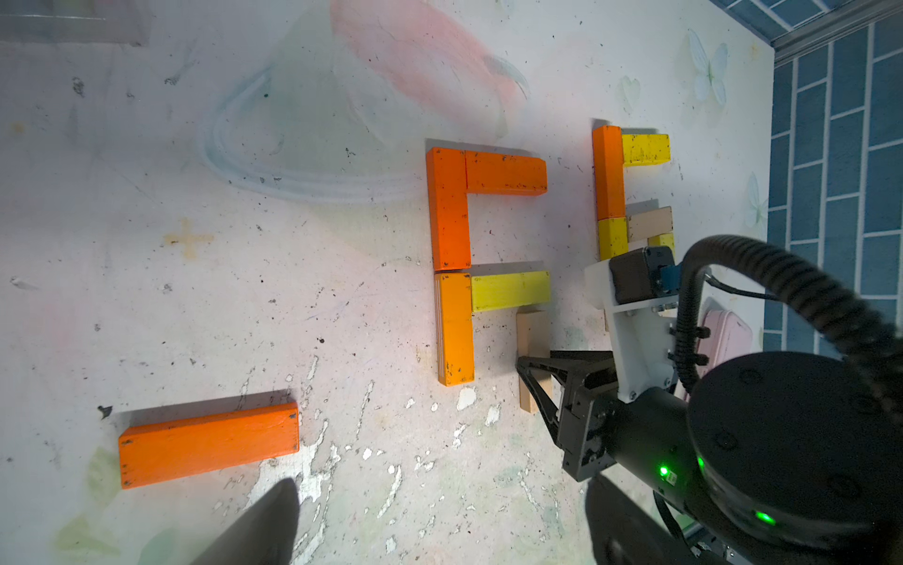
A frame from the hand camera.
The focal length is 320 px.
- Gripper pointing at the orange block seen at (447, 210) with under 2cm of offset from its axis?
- No.
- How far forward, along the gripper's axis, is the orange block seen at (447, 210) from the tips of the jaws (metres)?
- 0.193m.
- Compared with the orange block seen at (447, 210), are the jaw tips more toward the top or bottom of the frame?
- Bottom.
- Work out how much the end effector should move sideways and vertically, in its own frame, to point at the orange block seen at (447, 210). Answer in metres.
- Right: 0.004m, up: 0.036m.
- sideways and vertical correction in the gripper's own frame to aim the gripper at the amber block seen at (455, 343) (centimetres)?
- Right: 1.2cm, down: 5.8cm.
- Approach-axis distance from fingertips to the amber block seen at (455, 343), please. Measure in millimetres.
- 156mm.
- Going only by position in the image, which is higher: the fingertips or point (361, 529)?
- The fingertips.
